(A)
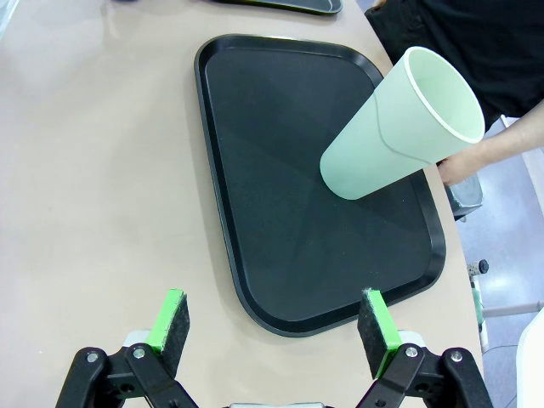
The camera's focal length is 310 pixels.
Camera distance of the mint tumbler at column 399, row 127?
Approx. 204 mm.
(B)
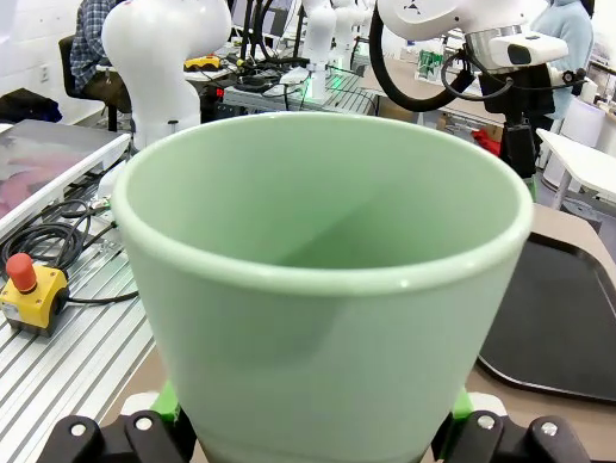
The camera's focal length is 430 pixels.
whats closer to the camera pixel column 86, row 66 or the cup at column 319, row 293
The cup at column 319, row 293.
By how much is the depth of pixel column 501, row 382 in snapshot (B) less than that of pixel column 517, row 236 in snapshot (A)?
1410 mm.
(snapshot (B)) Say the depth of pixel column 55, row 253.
Approx. 605 mm.
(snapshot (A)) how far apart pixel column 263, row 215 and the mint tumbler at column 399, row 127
Approx. 147 mm.
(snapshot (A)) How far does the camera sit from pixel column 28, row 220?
Approx. 219 mm.
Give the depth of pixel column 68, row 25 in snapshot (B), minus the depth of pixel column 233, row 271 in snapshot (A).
2222 mm.
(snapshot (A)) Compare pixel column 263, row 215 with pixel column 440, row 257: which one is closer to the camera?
Pixel column 263, row 215.
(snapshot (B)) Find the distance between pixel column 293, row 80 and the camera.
Approx. 1606 mm.
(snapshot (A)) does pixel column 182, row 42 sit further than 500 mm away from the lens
No.
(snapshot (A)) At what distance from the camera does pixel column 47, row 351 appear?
Approx. 193 mm.
